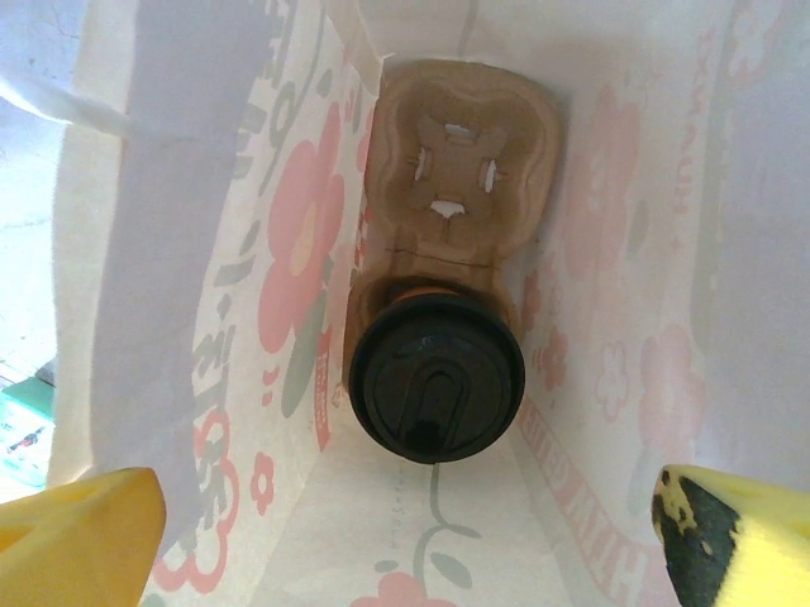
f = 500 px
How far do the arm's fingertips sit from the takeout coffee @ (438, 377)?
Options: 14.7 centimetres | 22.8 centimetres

14.7 centimetres

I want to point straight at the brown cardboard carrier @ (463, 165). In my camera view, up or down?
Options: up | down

up

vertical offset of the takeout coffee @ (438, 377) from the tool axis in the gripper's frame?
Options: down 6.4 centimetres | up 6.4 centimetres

down 6.4 centimetres

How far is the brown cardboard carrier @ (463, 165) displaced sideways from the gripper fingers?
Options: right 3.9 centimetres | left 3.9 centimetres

right 3.9 centimetres

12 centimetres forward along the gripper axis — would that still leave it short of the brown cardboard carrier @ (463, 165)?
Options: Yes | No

Yes

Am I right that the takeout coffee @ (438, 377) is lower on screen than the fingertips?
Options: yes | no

no

